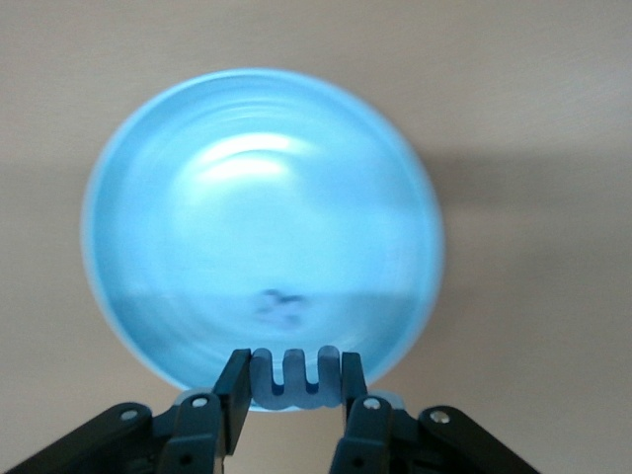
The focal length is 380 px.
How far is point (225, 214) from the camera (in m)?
0.23
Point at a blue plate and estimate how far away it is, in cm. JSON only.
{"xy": [262, 212], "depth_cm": 23.2}
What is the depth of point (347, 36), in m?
0.21
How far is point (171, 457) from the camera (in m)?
0.09
